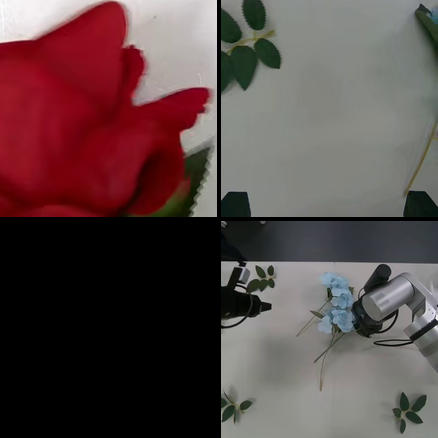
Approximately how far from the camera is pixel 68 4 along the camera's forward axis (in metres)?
0.116

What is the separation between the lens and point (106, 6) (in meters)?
0.113

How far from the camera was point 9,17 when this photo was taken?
0.398 feet

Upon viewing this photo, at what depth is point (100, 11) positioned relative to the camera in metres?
0.112

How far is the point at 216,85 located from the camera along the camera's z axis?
116 mm

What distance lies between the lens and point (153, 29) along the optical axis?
0.114 m

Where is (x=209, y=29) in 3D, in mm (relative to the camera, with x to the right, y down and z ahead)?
(36, -28, 111)

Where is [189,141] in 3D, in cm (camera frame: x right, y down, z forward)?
(3.3, 1.4, 12.5)

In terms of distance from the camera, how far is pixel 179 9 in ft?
0.363

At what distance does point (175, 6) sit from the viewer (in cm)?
11.0

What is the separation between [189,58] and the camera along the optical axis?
11.5 centimetres

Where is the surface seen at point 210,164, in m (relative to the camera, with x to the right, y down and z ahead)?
(0.043, 0.024, 0.126)
